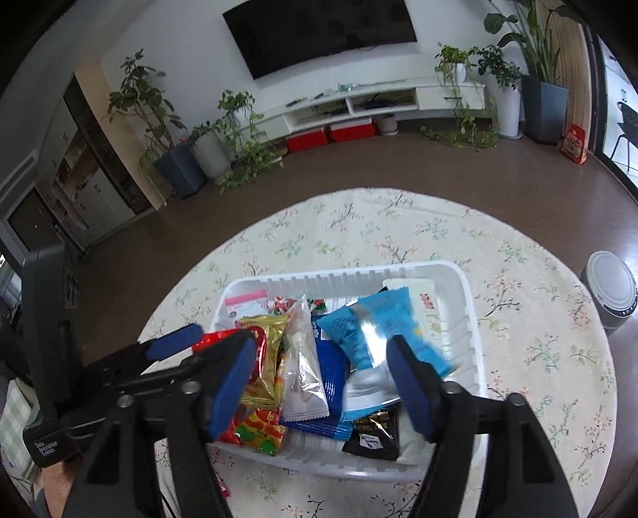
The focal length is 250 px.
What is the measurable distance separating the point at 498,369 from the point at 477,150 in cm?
164.1

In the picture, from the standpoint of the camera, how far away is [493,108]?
1122mm

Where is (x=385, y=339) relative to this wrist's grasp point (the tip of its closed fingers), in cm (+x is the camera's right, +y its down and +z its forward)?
(4.1, 0.4, 2.1)

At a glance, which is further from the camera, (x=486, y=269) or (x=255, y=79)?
(x=255, y=79)

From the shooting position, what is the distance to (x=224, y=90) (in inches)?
61.06

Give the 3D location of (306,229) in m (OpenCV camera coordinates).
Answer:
(-0.020, -0.073, 0.366)

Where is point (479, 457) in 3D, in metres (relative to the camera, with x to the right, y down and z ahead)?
(0.131, 0.148, 0.127)

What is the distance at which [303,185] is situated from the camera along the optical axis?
4.861 feet

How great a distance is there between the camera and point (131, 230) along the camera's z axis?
2433mm

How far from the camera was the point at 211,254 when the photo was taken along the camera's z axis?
0.420m

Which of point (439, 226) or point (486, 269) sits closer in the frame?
point (486, 269)

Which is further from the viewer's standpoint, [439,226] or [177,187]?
[177,187]

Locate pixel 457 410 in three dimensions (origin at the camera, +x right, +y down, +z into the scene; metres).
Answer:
(0.044, 0.043, 0.062)

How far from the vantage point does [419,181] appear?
1.170 m

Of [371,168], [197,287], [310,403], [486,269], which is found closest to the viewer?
[310,403]

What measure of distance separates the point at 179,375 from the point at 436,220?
33.2cm

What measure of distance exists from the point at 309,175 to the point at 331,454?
1.621 meters

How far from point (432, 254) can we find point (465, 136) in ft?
5.345

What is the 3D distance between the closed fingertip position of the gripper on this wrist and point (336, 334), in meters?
0.049

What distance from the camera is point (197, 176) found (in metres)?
2.085

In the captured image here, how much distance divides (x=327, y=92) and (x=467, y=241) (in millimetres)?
1915

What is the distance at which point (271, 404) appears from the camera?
178 millimetres

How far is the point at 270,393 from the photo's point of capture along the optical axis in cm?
17.9

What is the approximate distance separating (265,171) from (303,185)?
55.1 cm

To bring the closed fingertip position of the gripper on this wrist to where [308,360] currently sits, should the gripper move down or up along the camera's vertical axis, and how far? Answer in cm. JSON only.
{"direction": "down", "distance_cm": 2.9}

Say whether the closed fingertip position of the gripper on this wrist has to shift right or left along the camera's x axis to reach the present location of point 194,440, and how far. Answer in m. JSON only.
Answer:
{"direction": "left", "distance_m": 0.036}

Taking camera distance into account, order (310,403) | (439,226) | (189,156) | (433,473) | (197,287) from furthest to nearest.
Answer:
(189,156) > (197,287) > (439,226) > (310,403) > (433,473)
